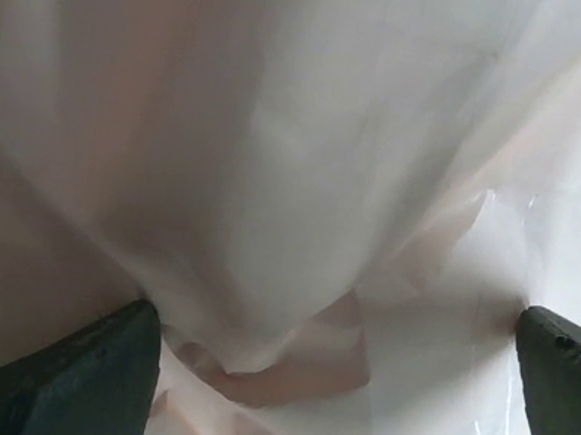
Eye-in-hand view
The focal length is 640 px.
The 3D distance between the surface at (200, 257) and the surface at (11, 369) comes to 4.5 cm.
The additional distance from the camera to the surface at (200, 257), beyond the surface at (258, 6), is 2.0 cm.
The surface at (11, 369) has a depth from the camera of 10.2 cm.
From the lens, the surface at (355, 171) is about 13.0 cm away.
